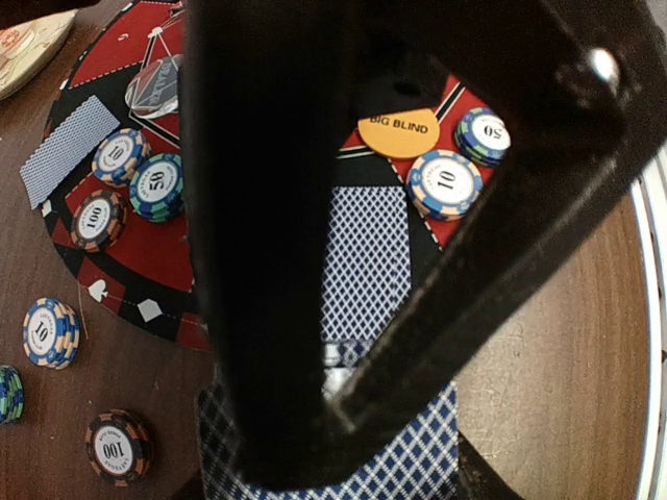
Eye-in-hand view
From the lens, the spot at pixel 512,157 is about 38 millimetres away.
From the viewpoint of this photo, the spot at pixel 71,351 is 155 millimetres away.
Straight-line distance, the spot at pixel 512,157 to the spot at pixel 351,249: 134 millimetres.
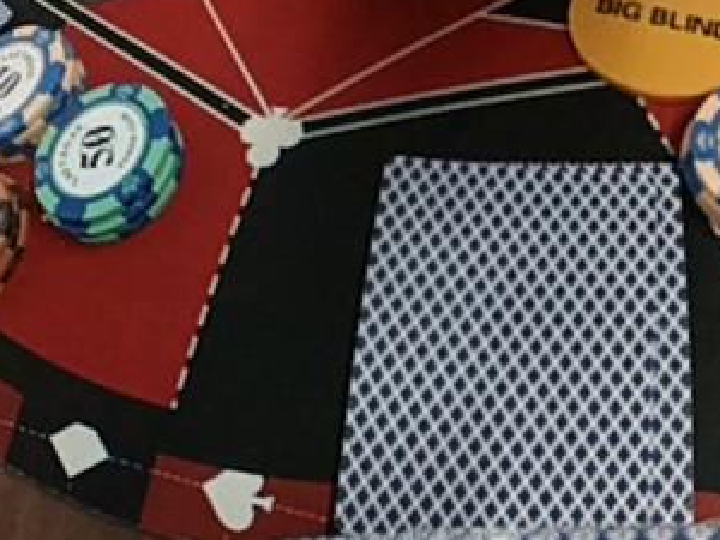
From the lens, the spot at pixel 308,162 is about 195 millimetres away.
From the viewpoint of this photo, the spot at pixel 637,373 is 154 millimetres away.
Straight-line distance, the spot at pixel 308,162 to the spot at pixel 397,202: 28 millimetres.
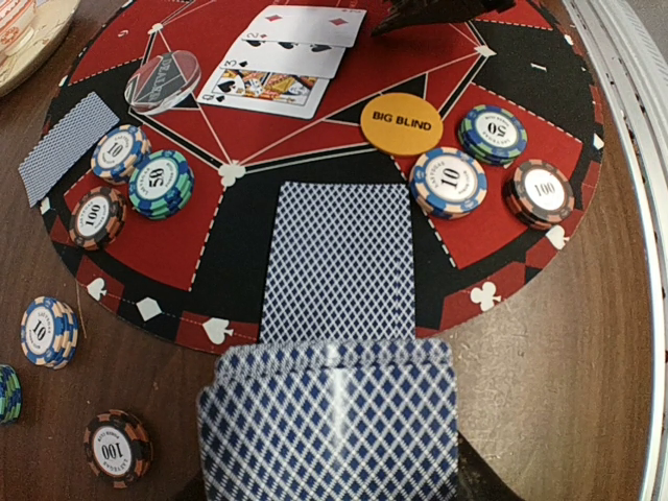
From the lens, the spot at pixel 167,376 is about 157 millimetres away.
From the viewpoint of this photo, the spot at pixel 113,390 is 154 millimetres away.
Straight-line distance, the spot at pixel 482,160 to the spot at pixel 394,195: 58 millimetres.
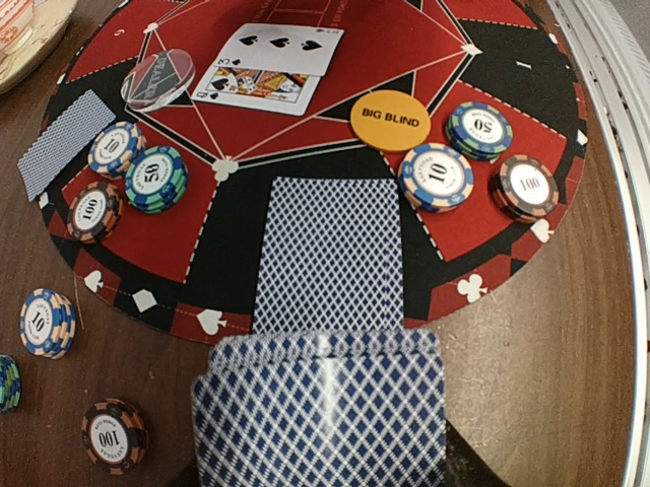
From the lens, the spot at pixel 126,447 is about 133 millimetres away.
From the viewpoint of this photo, the spot at pixel 519,340 is 156 millimetres away.
Straight-line distance, the spot at pixel 563,188 to the spot at pixel 168,329: 245 millimetres.
